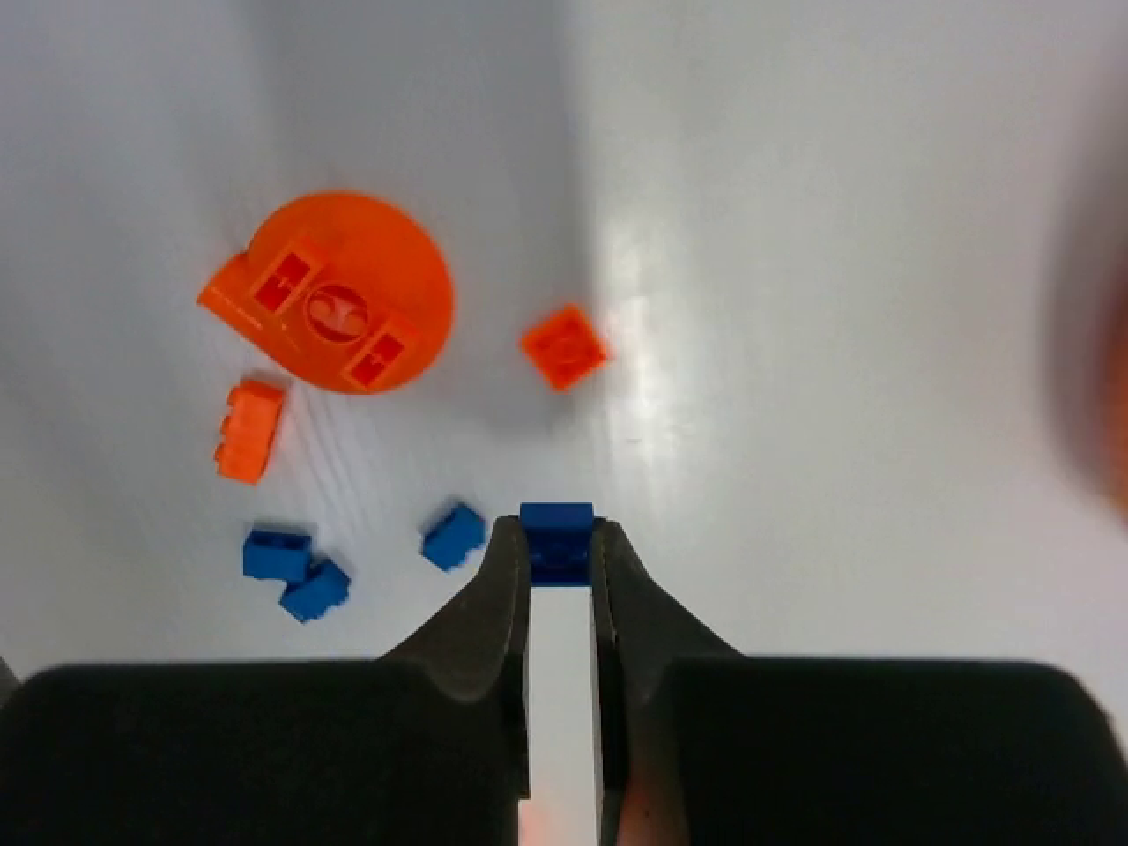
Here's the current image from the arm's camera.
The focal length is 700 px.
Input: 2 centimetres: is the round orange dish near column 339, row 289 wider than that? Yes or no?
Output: yes
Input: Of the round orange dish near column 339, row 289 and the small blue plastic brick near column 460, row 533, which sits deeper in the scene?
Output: I'd go with the small blue plastic brick.
